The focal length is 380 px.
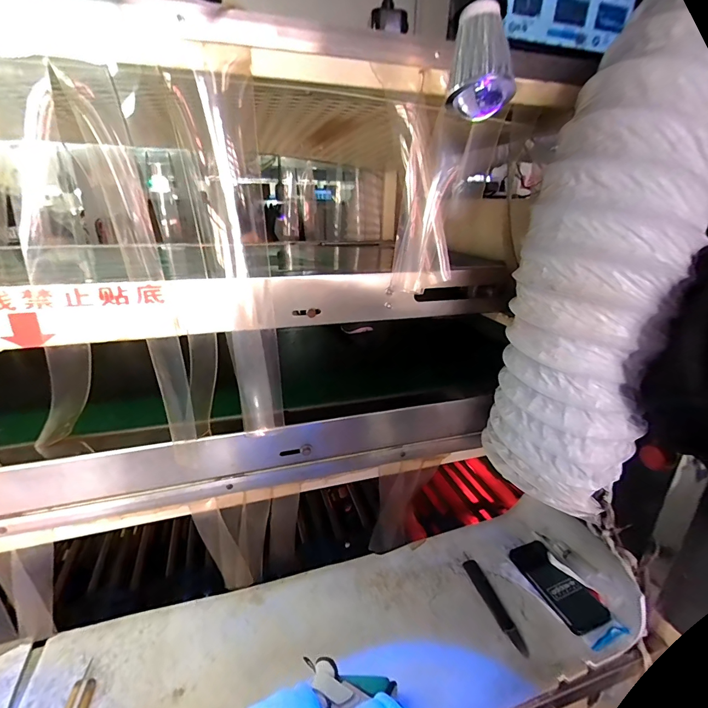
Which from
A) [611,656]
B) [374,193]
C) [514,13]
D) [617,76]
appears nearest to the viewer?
[617,76]

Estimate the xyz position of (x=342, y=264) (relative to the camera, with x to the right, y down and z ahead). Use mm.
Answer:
(-39, -310, 1319)

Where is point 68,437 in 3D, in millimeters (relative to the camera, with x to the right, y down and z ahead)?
(-433, 127, 577)

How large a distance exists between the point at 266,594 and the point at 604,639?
57.4cm

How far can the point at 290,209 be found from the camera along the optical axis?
1.26 metres

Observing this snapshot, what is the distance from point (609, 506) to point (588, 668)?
0.823 feet

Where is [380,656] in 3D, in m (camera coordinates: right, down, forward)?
(0.040, 0.457, 0.576)

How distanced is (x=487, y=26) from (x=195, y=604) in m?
0.87

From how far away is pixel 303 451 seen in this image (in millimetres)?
643

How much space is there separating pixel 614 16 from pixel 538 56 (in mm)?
110

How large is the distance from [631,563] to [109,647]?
0.84 metres

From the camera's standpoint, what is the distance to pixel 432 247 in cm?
62.4

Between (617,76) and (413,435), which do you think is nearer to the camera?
(617,76)

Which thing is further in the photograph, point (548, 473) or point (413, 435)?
point (413, 435)

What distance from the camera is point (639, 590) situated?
61.6 cm

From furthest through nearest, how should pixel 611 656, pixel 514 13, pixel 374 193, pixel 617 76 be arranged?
pixel 374 193 > pixel 611 656 > pixel 514 13 > pixel 617 76

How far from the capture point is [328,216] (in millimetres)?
1266

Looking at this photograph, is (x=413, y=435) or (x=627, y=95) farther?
(x=413, y=435)

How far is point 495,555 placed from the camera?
77.4cm

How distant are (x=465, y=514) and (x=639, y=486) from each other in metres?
0.40

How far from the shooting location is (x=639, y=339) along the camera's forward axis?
1.487 ft

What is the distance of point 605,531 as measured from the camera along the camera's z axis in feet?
2.05

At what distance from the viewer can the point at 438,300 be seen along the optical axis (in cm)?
71.8
